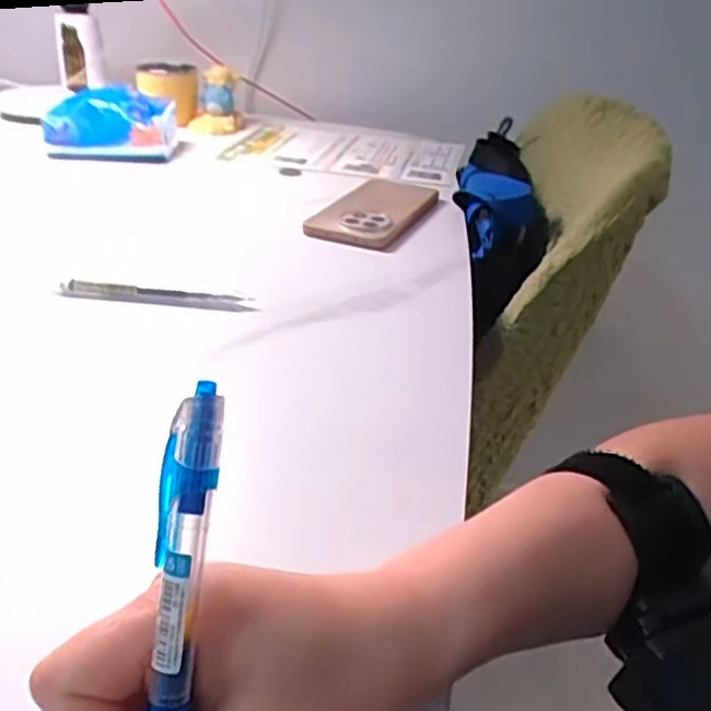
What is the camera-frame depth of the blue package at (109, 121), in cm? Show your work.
Edge pixels: (43, 116), (175, 116)
True size across the line of sight ~ 14.1 cm
Size in pixels = 175 - 43 = 132 px
Focal length ~ 710 px
Depth = focal length * true size / size in pixels = 710 * 14.1 / 132 = 75.8 cm
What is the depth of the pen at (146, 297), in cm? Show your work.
Edge pixels: (59, 287), (254, 306)
True size across the line of sight ~ 13.4 cm
Size in pixels = sqrt((254 - 59)**2 + (306 - 287)**2) = 196 px
Depth = focal length * true size / size in pixels = 710 * 13.4 / 196 = 48.5 cm
